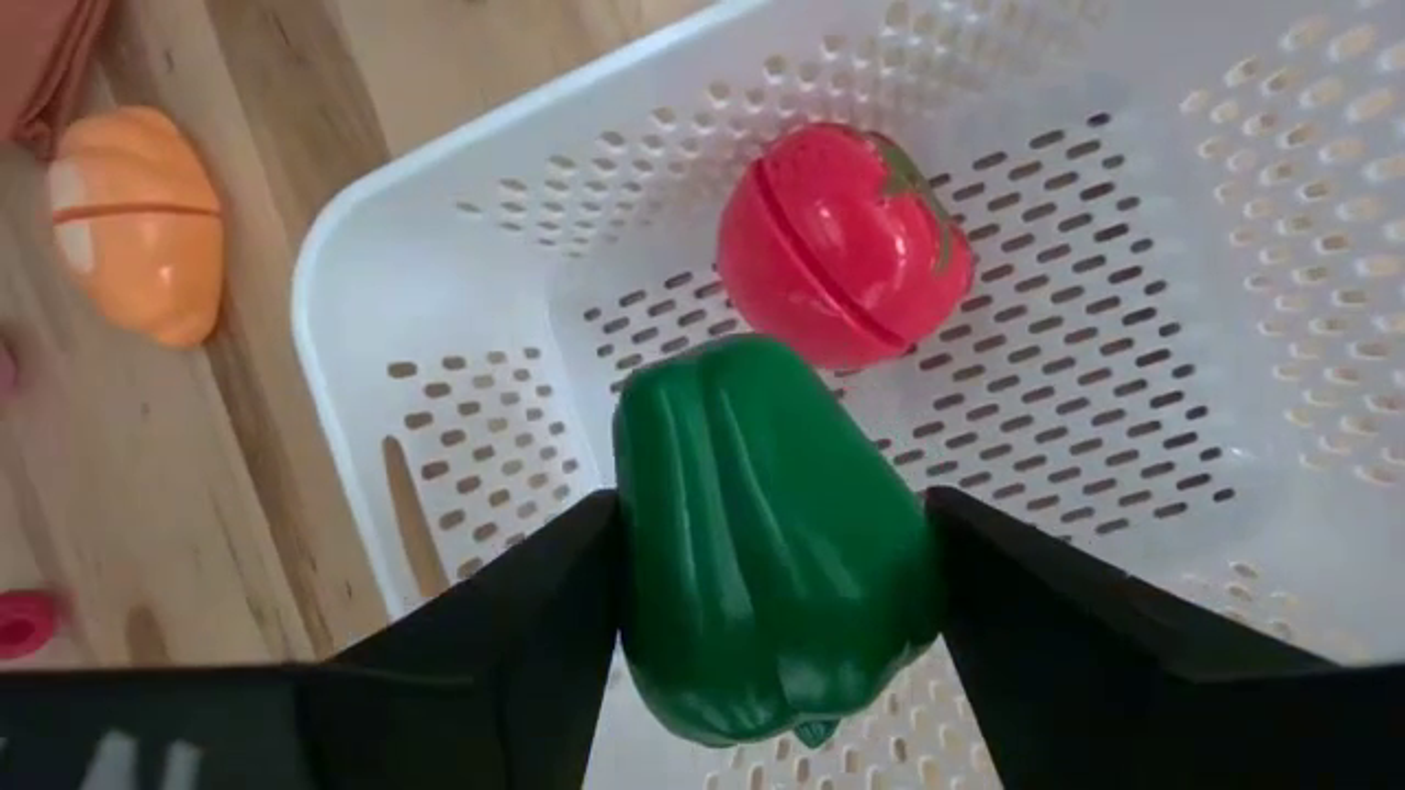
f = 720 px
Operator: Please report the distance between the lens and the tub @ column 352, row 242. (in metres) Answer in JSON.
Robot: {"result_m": 0.129}
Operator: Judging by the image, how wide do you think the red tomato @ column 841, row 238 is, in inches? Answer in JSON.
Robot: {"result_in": 1.7}
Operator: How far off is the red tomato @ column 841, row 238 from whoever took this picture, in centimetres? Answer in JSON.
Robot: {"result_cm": 13.9}
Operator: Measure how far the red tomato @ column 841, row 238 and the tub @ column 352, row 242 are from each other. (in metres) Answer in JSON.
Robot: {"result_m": 0.091}
